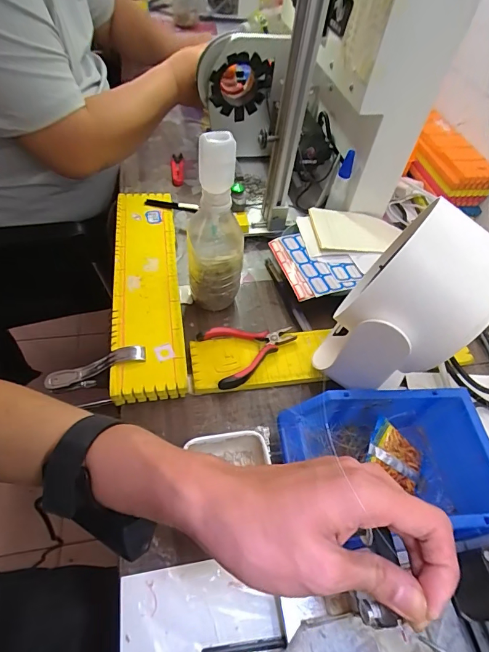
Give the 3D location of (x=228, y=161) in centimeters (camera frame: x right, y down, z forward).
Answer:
(-1.5, -15.5, 36.3)

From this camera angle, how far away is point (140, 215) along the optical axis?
1.899ft

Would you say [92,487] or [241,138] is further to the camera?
[241,138]

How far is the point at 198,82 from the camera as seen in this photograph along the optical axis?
22.72 inches

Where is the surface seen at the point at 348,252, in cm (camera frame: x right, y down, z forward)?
(14.4, -10.2, 53.7)

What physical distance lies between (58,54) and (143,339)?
388 mm

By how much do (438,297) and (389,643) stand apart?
26.9 centimetres

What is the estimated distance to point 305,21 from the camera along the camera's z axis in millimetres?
372

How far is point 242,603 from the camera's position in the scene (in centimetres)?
31.9

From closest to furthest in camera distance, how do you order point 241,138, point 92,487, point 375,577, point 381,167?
point 375,577, point 92,487, point 381,167, point 241,138

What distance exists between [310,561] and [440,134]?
746 mm

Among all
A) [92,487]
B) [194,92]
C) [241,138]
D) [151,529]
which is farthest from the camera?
[241,138]

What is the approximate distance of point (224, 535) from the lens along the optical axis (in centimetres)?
19.3

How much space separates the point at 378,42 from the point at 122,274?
38.7 centimetres

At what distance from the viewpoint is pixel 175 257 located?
55.4 cm

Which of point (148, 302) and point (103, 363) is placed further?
point (148, 302)

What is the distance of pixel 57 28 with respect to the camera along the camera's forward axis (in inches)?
19.38

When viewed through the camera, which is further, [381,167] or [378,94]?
[381,167]

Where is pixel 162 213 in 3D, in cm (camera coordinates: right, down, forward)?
(-12.6, -17.2, 59.0)

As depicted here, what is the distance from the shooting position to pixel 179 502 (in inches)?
8.03

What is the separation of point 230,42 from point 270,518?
1.933ft

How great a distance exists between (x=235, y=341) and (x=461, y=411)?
248 millimetres

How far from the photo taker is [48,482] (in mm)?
239
